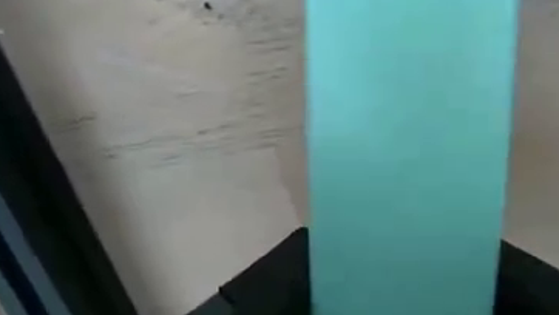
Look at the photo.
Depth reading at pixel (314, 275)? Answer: about 8.9 centimetres
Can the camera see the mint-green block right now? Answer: yes
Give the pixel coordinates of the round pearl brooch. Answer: no round pearl brooch visible
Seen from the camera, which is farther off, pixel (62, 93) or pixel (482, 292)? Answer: pixel (62, 93)
